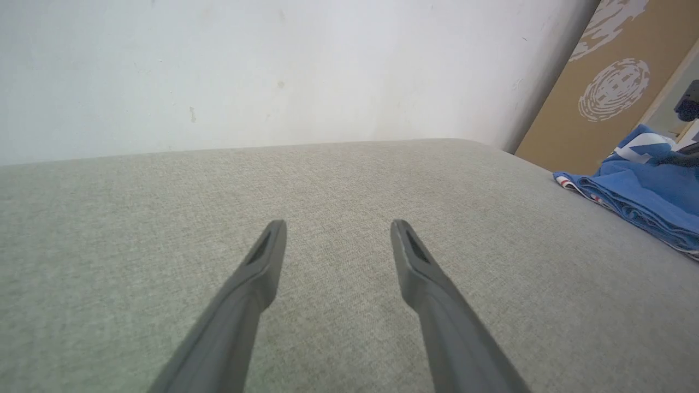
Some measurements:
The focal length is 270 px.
> Seen from the camera, which is farther off, the white wall at (273,71) or the point at (309,230)?
The white wall at (273,71).
> Which is the more faraway one, the point at (236,84) or the point at (534,70)?
The point at (534,70).
> What depth would a depth sensor at the camera report for the point at (289,379)?
11.3 centimeters.
> Is the point at (552,43) nearer to the camera than the point at (181,68), or the other way round?
The point at (181,68).
> Where along the depth axis is the point at (82,136), counting from the camera?
31.2 centimeters.
> Please estimate how far the white wall at (273,71) lies from the point at (181,68).
12.3 centimeters.
> Find the real distance, not the image one, between the point at (534,70) and the point at (309,230).
99.9 centimeters.
